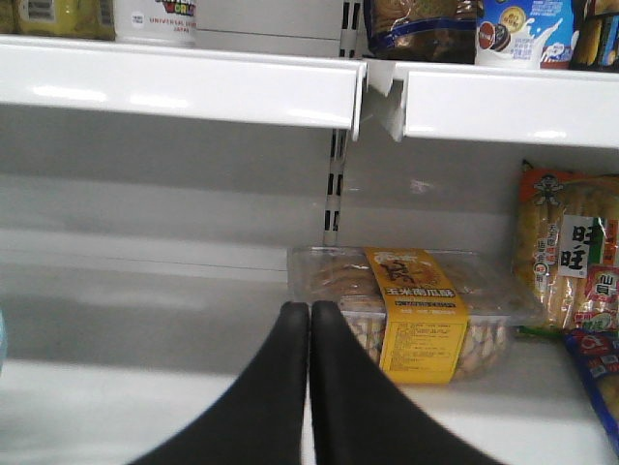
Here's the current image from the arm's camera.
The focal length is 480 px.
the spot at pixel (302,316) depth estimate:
0.106 m
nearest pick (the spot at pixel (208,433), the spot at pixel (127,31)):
the spot at pixel (208,433)
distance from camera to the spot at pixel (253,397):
0.075 m
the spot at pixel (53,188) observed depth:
0.630 m
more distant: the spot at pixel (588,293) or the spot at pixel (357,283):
the spot at pixel (588,293)
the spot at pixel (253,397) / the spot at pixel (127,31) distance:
0.286 m
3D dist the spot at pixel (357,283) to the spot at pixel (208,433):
0.402 m
